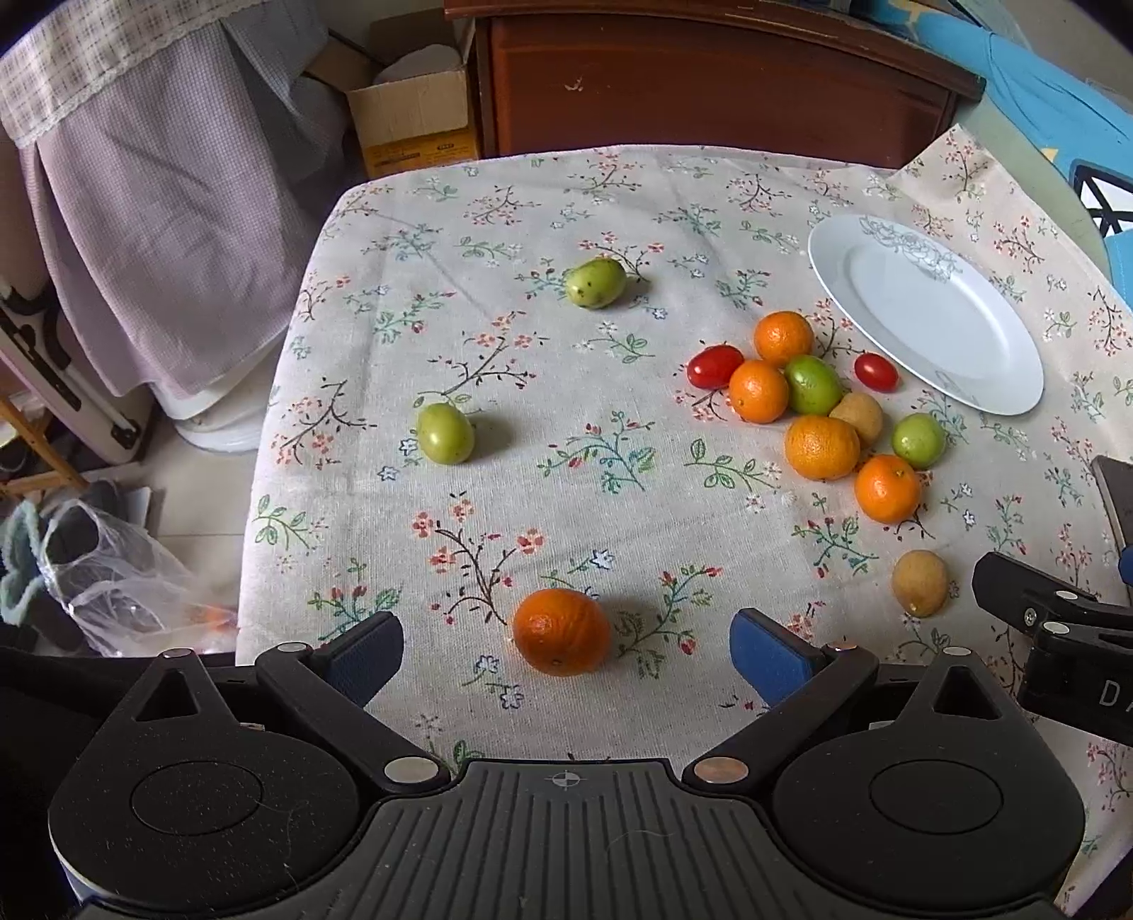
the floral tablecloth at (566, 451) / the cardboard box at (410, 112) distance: 44.1 cm
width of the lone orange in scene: 3.3 cm
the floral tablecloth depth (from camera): 23.2 cm
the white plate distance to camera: 27.1 cm
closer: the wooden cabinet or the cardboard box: the wooden cabinet
